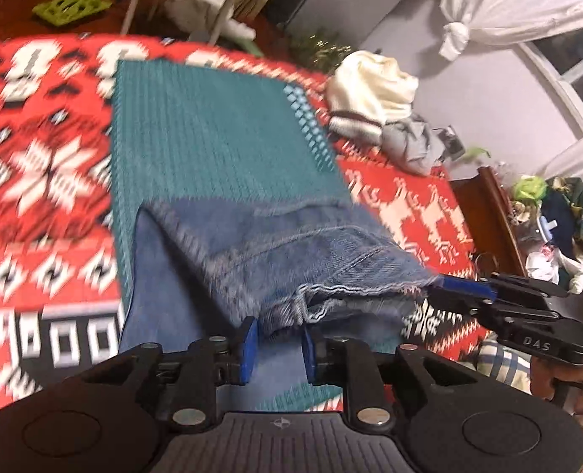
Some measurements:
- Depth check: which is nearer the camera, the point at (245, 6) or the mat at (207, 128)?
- The mat at (207, 128).
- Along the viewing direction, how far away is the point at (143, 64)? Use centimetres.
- Around 33.4 cm.
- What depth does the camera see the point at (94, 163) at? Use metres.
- Around 0.254 m.
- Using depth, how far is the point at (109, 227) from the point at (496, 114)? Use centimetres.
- Around 158.8 cm.
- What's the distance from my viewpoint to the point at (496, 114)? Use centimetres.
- Around 117.8 cm.
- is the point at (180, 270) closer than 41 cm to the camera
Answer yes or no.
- Yes.
